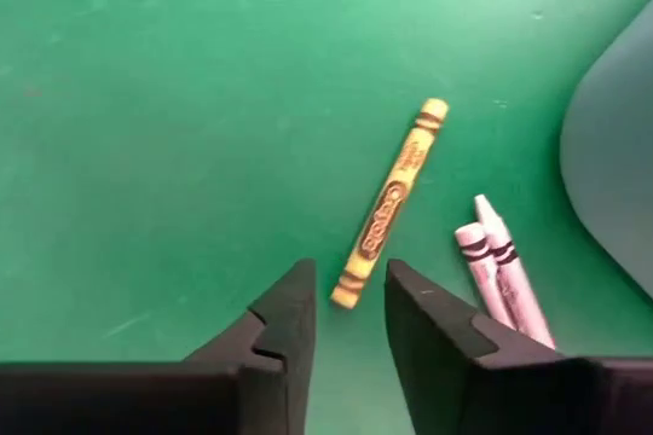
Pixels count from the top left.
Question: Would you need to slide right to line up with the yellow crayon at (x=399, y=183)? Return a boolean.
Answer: true

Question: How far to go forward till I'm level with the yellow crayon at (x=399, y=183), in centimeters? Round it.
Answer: 4

